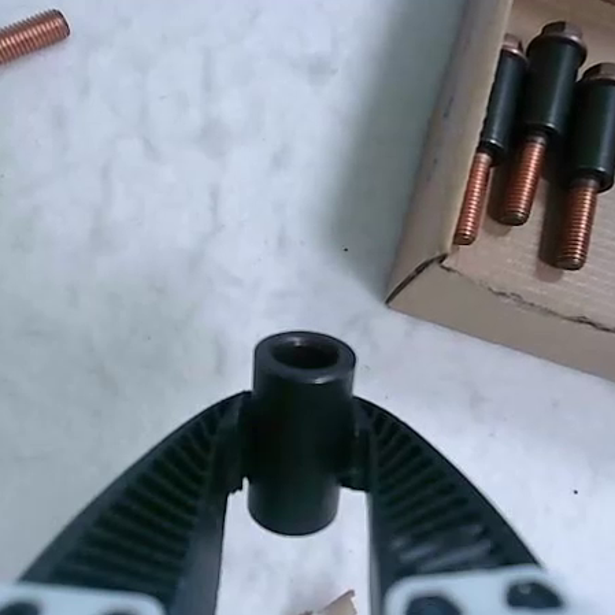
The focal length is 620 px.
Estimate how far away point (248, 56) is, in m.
0.217
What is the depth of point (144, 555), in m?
0.085
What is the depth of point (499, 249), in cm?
21.2
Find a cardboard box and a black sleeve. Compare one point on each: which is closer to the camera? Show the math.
Cardboard box: at (432, 226), depth: about 16.6 cm
Black sleeve: at (303, 447), depth: about 12.0 cm
Comparison: 12.0 < 16.6
Answer: black sleeve
